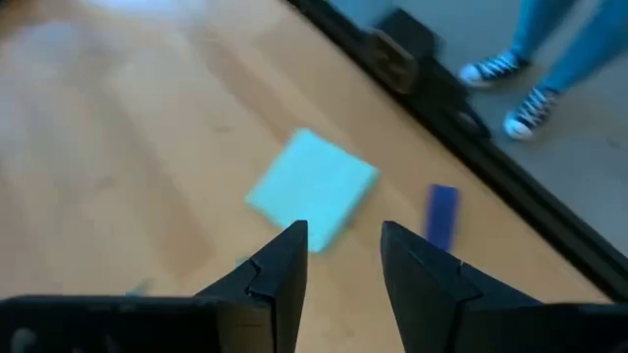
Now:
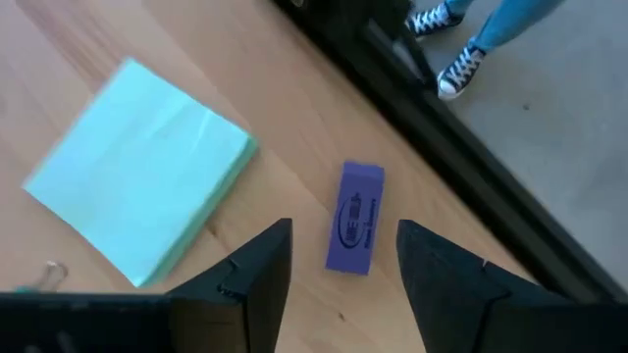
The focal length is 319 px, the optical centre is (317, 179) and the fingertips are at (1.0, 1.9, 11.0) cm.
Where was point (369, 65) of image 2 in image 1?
[445, 125]
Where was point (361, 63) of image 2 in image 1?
[440, 124]
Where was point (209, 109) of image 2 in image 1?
[350, 155]
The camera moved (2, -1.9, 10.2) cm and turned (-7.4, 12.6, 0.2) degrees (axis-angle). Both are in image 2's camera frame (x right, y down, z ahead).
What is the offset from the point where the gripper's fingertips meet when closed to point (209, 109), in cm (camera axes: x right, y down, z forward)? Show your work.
Match in image 1: (350, 155)
Lens distortion: small
Corrected for the turn = (350, 155) rotated by (7.4, -12.6, -0.2) degrees = (279, 113)
Shift in x = 279 - 209 = 70 px
Pixels from centre = 279 - 317 = -38 px
Depth = (focal length * move right - pixels from centre * move ahead) / shift = (319 * 2 - (-38) * 10.2) / 70 = (638 - (-387.6)) / 70 = 1025.6 / 70 = 14.7 cm
Right of the camera = (x - centre x) * depth / focal length = (209 - 317) * 14.7 / 319 = -5.0 cm
Down from the camera = (y - centre y) * depth / focal length = (109 - 179) * 14.7 / 319 = -3.2 cm
Offset = (right, down, depth) - fingertips = (-5.0, -3.2, 14.7) - (1.0, 1.9, 11.0) = (-6.0, -5.1, 3.7) cm
Would the fingertips close on that exact spot? no
